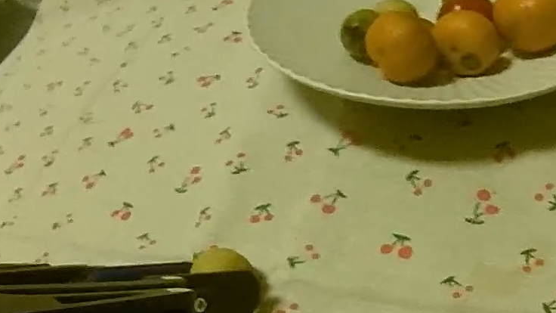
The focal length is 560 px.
For a narrow frame that holds only half the photo, left or right, which half should go in so the small orange at 400,44 is included? -> Right.
For someone looking through this camera's viewfinder, is the small orange at 400,44 on their left or right? -> Right.
